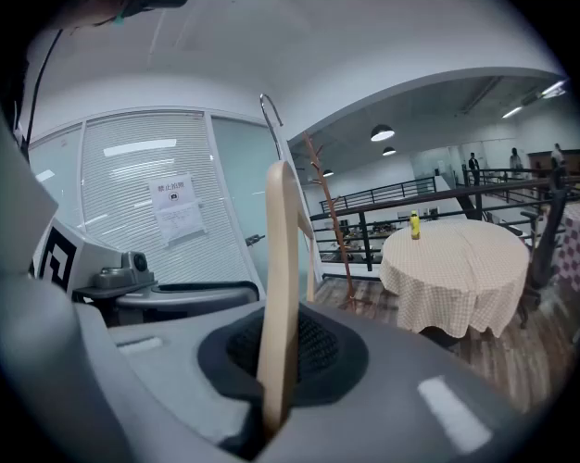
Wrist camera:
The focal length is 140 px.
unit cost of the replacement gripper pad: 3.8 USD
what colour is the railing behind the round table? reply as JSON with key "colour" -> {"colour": "black"}
distance camera the coat rack at pixel (335,219) -> ~107.6 cm
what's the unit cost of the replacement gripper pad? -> 3.8 USD
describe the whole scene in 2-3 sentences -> Wide-angle view of an office-like room with a wood-look floor, and grey equipment with a curved wooden piece filling the foreground. On the left is a glass partition with blinds and a paper notice taped up. On the right, a cloth-covered round table stands near a railing, with hanging lamps and a few figures in the background.
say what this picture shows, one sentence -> A fisheye view of an indoor space with grey robot hardware in the foreground, a round table with a checked tablecloth to the right and a glass partition with blinds to the left.
Which one is closer to the lens, the spot at (225,210) or the yellow bottle at pixel (414,225), in this image? -> The yellow bottle at pixel (414,225)
